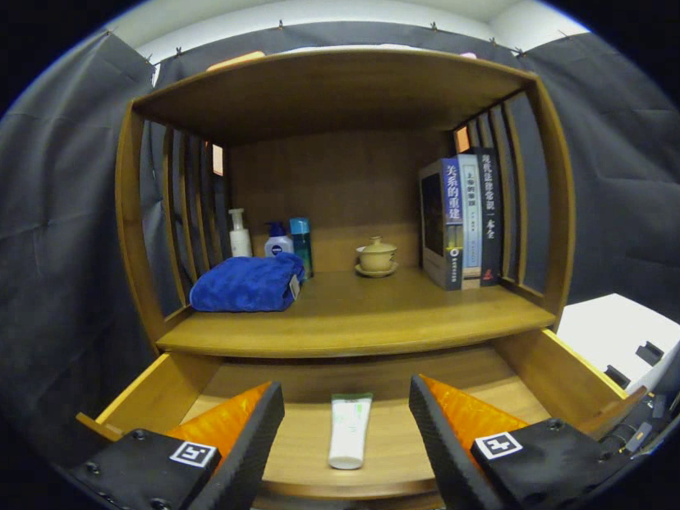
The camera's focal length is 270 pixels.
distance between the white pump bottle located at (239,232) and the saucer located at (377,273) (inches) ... 13.7
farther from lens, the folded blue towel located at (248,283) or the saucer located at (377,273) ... saucer
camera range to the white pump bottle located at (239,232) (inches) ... 24.6
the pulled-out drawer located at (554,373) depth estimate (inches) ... 9.0
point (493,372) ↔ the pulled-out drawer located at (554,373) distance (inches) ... 5.1
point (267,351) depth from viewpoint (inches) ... 11.9
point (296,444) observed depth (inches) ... 9.4
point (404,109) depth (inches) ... 17.6
